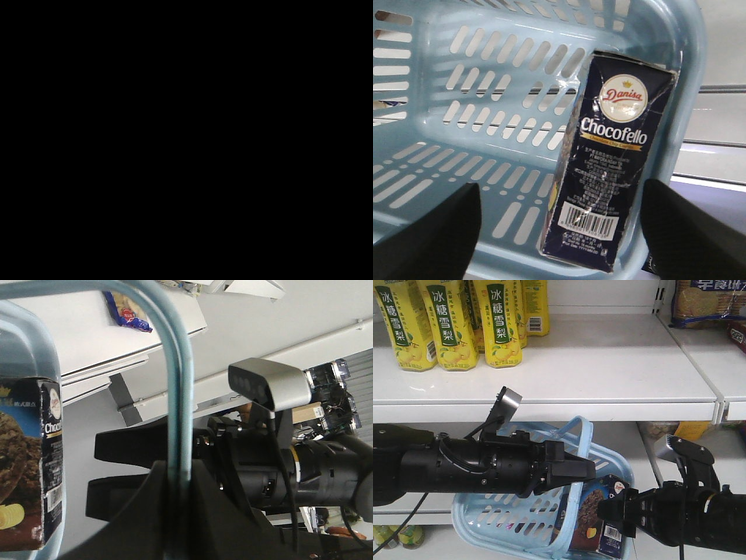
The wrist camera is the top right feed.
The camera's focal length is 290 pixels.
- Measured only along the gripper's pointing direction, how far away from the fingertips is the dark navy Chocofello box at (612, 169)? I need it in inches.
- about 0.7in
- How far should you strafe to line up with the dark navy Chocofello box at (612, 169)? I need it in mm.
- right 25mm
